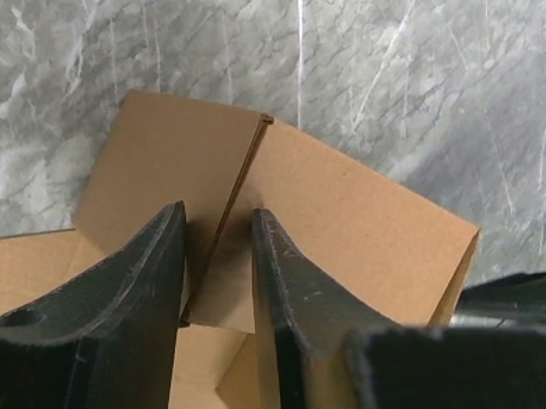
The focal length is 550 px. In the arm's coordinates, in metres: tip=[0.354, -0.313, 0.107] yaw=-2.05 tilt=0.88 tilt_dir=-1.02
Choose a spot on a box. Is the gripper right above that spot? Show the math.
Box: at (391, 247)
Spot straight below the gripper: (217, 218)
Error right in the picture: about 0.063 m
Error up in the picture: about -0.018 m
Picture right, in the arm's axes = (cos(yaw), sin(yaw)) = (cos(-2.05), sin(-2.05)) = (-0.461, -0.887)
Picture up, in the arm's axes = (-sin(yaw), cos(yaw)) = (0.887, -0.461)
Move = error right * picture right + error up * picture up = 0.063 * (-0.461, -0.887) + (-0.018) * (0.887, -0.461) = (-0.045, -0.048) m
New position = tip + move = (0.354, -0.313) + (-0.045, -0.048) = (0.309, -0.361) m
Distance to move = sqrt((-0.045)^2 + (-0.048)^2) = 0.066 m
Lined up (within 0.02 m)? 0.066 >= 0.02, so no
